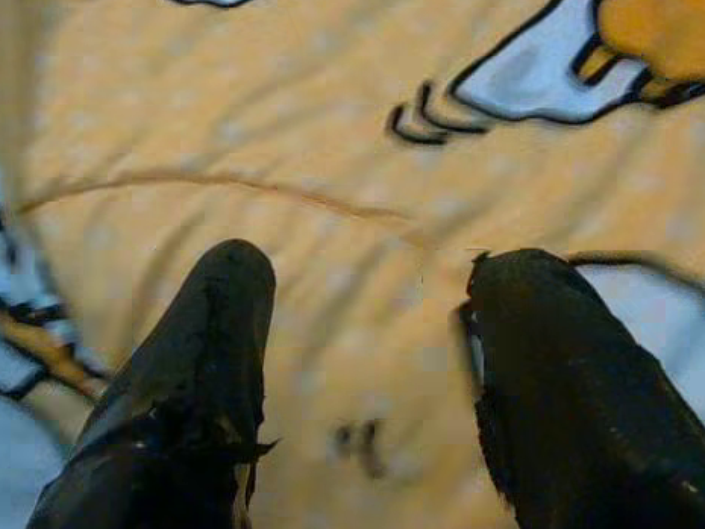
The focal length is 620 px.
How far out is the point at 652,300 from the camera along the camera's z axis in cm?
21.7

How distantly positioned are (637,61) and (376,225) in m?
0.135

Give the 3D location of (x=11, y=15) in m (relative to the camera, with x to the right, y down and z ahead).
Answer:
(-0.192, -0.139, 0.325)

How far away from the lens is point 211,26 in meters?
0.328

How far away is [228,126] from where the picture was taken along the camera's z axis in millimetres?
282

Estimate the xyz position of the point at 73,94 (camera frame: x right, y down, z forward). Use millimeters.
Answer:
(-147, -89, 310)

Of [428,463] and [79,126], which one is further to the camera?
[79,126]

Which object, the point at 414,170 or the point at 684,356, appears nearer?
the point at 684,356

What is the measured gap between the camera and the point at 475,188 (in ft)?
0.813

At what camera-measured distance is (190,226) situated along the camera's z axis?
26.2 centimetres

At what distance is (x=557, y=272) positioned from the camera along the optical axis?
91 millimetres

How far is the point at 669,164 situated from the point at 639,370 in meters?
0.196

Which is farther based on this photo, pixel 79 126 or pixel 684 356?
pixel 79 126

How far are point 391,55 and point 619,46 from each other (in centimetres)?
10.2

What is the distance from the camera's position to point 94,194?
27.7cm

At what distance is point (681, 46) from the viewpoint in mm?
265

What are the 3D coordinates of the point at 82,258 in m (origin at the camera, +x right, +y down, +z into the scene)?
(-0.121, -0.003, 0.270)

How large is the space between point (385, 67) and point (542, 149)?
0.282 feet

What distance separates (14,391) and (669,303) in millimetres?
256

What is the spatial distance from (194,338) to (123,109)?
0.259 m

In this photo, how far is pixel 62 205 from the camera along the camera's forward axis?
279 mm
